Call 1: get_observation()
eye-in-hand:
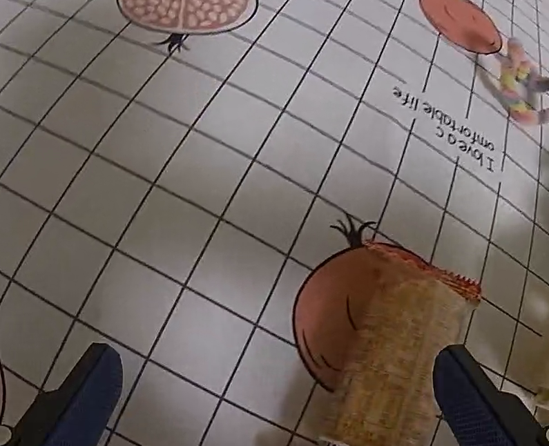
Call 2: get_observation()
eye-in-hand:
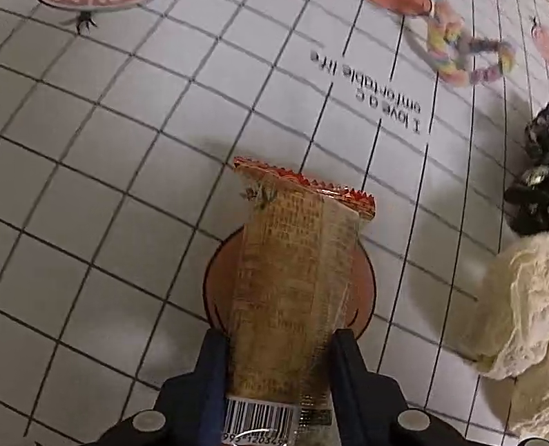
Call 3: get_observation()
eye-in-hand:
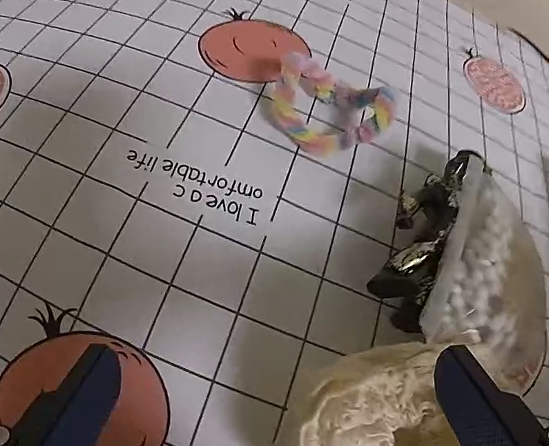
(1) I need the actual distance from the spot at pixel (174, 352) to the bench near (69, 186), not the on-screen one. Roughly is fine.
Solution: Approximately 88 mm
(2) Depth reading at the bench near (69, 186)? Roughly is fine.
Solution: Approximately 174 mm
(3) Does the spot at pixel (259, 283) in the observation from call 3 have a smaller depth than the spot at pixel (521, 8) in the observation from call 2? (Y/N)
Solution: Y
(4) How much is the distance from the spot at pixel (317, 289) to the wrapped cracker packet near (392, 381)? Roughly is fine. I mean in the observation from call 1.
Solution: Approximately 47 mm
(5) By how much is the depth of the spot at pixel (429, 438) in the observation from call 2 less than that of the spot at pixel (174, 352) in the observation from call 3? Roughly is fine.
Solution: 83 mm
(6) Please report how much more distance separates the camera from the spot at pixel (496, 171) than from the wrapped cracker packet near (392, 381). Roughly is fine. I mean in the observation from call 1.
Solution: Approximately 77 mm
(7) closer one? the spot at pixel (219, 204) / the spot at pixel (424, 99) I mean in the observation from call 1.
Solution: The spot at pixel (219, 204)
